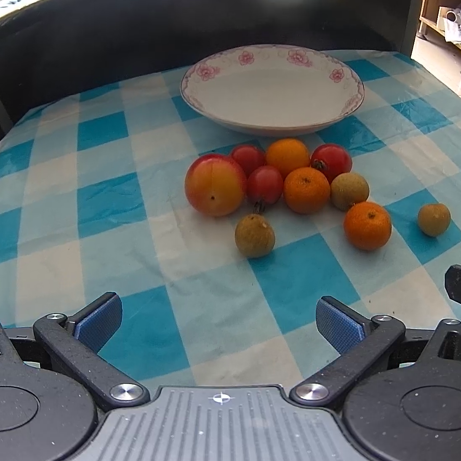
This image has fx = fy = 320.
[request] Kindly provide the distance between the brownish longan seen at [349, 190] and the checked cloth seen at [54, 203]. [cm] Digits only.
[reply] 23.3
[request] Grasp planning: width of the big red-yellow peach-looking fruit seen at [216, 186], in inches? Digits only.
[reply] 1.6
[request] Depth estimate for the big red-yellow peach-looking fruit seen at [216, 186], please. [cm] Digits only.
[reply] 20.0
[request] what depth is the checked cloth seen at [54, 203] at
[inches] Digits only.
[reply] 9.4
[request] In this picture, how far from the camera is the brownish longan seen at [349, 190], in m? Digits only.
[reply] 0.204
